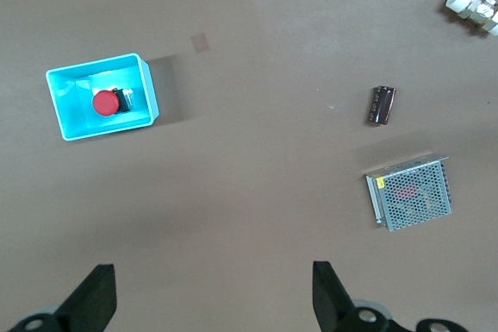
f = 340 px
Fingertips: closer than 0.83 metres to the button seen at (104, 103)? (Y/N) Y.
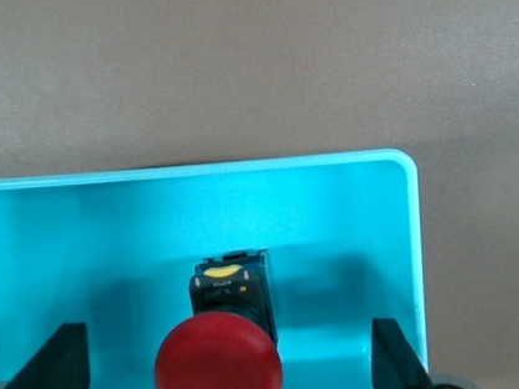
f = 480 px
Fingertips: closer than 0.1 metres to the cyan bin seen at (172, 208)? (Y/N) Y.
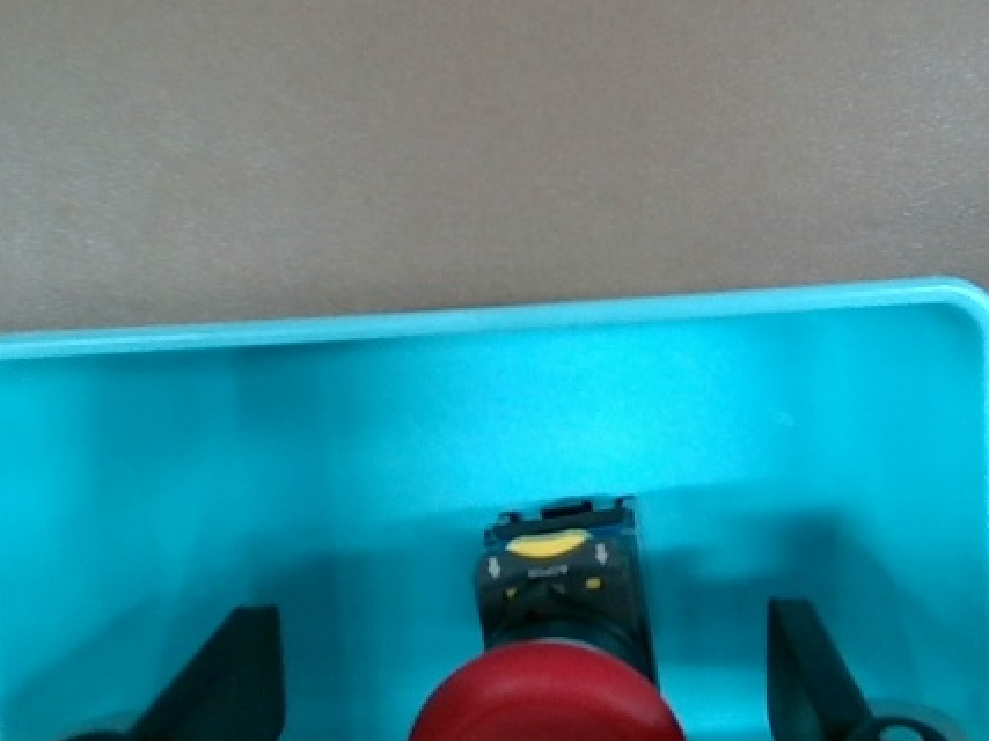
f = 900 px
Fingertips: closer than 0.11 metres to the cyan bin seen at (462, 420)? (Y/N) Y.
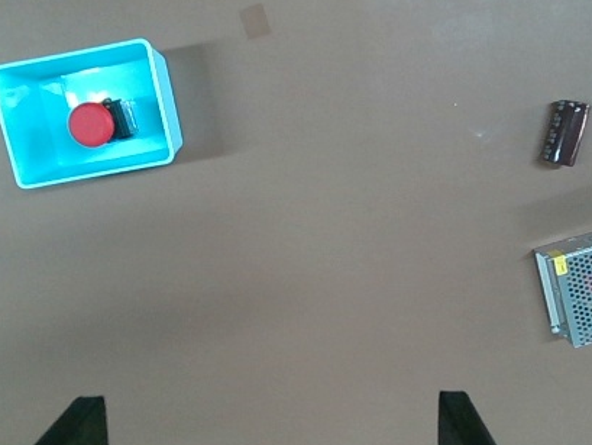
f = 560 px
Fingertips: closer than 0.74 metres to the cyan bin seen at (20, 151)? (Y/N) Y.
